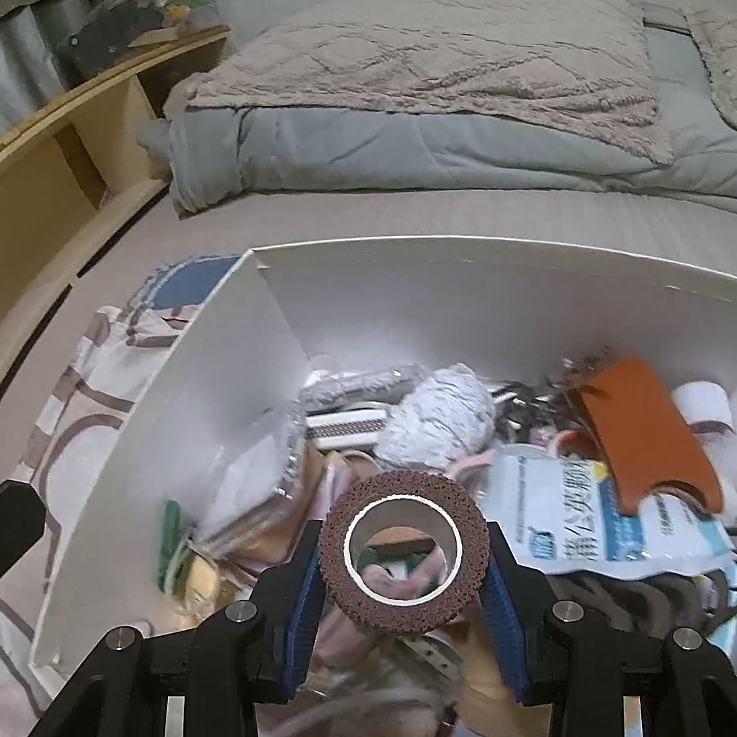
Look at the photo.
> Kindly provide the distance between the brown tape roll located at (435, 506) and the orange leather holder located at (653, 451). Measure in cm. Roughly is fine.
11 cm
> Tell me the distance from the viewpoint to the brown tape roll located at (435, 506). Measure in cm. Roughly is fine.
11 cm
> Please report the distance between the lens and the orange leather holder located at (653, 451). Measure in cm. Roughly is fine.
15 cm
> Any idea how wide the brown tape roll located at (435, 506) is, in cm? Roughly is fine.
4 cm
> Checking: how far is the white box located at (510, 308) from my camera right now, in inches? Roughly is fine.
8 in
